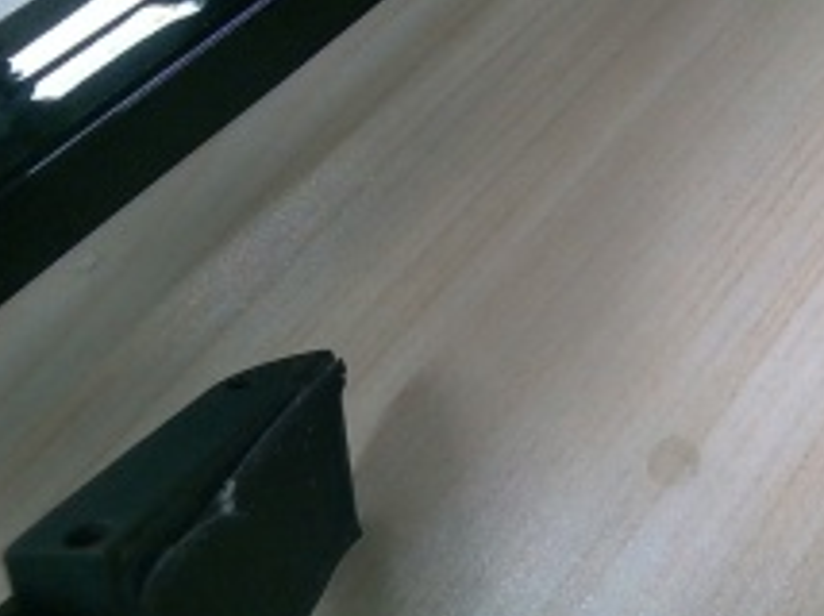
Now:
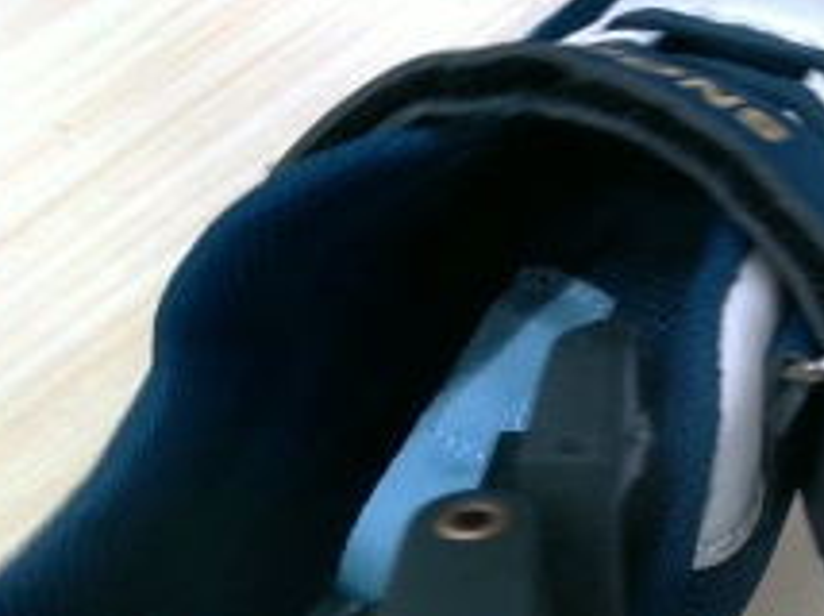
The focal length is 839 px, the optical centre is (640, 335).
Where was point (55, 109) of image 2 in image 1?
out of view
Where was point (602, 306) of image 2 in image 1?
out of view
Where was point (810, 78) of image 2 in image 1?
out of view
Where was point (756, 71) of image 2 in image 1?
out of view
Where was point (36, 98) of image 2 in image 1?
out of view
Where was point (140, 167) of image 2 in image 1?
out of view
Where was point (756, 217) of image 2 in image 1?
moved
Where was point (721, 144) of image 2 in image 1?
out of view
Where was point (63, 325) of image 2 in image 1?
out of view
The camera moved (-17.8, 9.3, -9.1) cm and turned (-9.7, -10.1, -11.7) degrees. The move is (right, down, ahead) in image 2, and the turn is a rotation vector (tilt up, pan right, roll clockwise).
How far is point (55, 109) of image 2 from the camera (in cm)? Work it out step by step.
Same point in image 1: out of view, so can't triangulate
Depth by eye: about 20.6 cm
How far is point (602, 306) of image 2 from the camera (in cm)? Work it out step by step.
Same point in image 1: out of view, so can't triangulate
Depth by eye: about 10.0 cm
